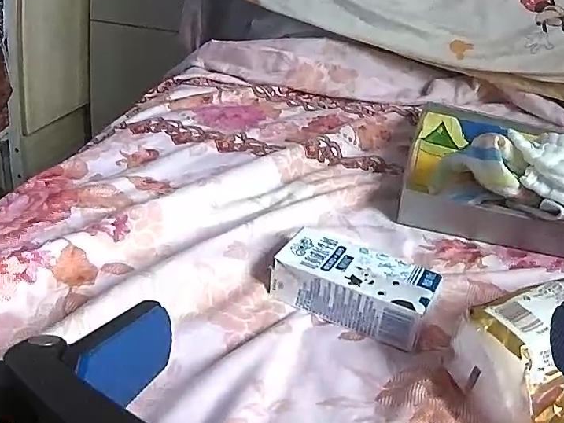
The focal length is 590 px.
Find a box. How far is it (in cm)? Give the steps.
Pixel: (377, 295)
Edges: (277, 254), (424, 313)
Size in the image = √((424 − 277)² + (313 − 254)²) = 158 px
Actual size ≈ 11.4 cm
Distance = focal length × actual size ÷ size in the image = 590 × 11.4 ÷ 158 = 42.6 cm
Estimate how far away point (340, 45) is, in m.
0.840
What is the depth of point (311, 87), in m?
0.809
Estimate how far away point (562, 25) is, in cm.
81.1
